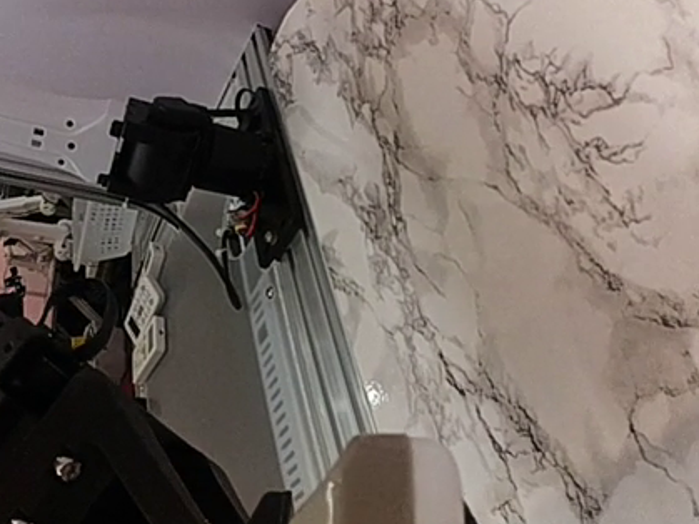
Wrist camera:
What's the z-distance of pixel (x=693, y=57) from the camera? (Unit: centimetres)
Approximately 19.6cm
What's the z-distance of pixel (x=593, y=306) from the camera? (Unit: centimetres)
Approximately 22.9cm
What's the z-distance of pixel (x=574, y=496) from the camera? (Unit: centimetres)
Approximately 21.9cm
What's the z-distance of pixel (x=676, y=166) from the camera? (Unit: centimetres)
Approximately 20.2cm
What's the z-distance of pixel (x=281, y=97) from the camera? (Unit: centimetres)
Approximately 54.5cm
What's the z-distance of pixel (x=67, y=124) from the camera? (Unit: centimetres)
Approximately 41.1cm
